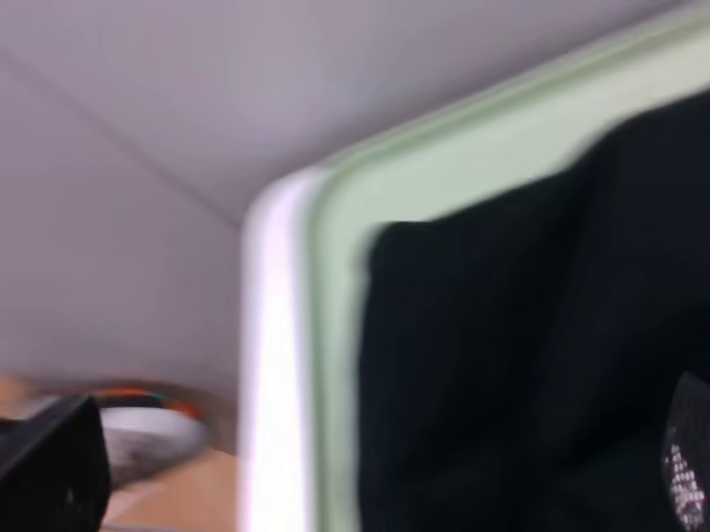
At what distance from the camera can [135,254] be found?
1.626 ft

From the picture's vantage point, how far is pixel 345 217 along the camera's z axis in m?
0.34

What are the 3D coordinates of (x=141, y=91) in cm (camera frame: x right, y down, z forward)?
(-11.0, -8.9, 35.3)

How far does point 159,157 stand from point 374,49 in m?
0.15

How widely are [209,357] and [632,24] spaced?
0.49 meters

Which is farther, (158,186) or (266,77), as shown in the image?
(158,186)

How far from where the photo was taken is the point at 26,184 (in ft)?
1.38

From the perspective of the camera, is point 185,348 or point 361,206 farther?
point 185,348

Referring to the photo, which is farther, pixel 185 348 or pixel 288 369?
pixel 185 348

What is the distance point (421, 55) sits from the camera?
1.076 feet

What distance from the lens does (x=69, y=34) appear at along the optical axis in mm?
319

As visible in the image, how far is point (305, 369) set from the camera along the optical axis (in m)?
0.31

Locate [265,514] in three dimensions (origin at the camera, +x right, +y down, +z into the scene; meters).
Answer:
(-0.037, 0.106, 0.284)

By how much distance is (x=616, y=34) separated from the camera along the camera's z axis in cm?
30.6

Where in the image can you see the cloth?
[520, 355]

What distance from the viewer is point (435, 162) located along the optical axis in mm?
323

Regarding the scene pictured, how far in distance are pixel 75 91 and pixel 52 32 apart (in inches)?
1.56

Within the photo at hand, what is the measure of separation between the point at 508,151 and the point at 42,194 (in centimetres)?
29.5
